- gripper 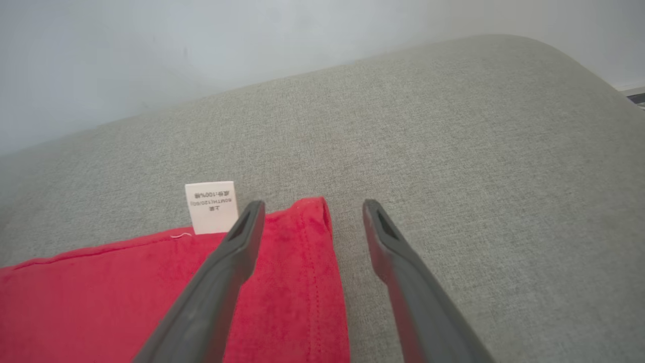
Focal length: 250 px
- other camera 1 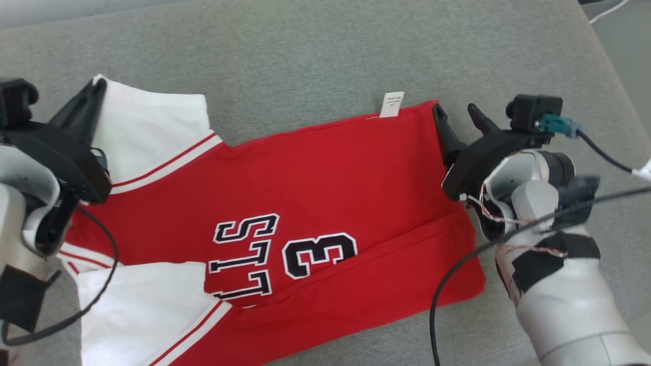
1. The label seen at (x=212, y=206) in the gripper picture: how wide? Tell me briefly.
Somewhere near 0.024 meters.
